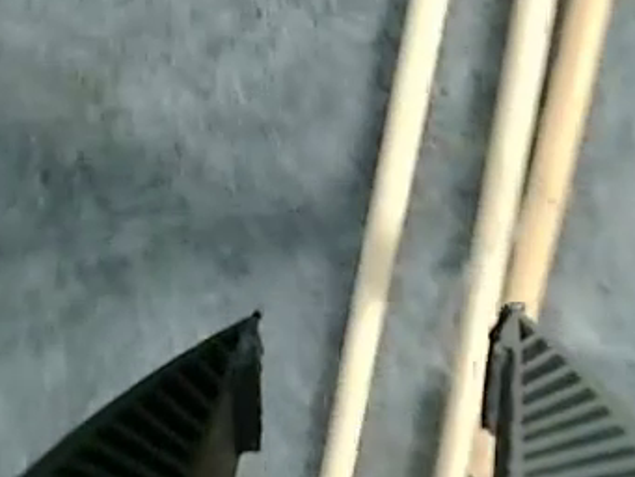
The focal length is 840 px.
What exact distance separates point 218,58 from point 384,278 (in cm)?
4.8

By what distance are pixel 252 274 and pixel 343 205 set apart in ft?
0.07

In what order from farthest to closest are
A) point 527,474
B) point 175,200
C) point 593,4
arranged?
point 175,200 > point 593,4 > point 527,474

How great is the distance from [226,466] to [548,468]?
0.04 m

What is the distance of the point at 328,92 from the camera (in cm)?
14.1

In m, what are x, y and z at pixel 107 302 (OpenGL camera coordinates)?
(-0.040, -0.012, -0.160)

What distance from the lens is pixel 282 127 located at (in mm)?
144

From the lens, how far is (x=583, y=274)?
144 millimetres

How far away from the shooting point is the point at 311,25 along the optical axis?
137mm

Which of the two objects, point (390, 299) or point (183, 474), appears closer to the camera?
point (183, 474)

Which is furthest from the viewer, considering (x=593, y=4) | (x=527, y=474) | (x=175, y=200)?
(x=175, y=200)

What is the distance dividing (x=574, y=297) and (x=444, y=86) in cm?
4.3

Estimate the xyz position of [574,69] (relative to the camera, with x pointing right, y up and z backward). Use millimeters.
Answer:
(41, 27, -133)

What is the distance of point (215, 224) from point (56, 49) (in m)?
0.04

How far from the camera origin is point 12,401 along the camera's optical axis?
0.17 metres

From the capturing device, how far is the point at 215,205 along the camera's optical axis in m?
0.15

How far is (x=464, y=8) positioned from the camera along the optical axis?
13.3 centimetres

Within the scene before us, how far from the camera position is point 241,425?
120mm

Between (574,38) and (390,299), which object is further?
(390,299)

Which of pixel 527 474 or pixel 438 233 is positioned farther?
pixel 438 233

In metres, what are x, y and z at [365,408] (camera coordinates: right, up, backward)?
(0.009, -0.032, -0.159)

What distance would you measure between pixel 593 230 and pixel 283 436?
0.228ft

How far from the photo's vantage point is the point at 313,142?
14.4cm
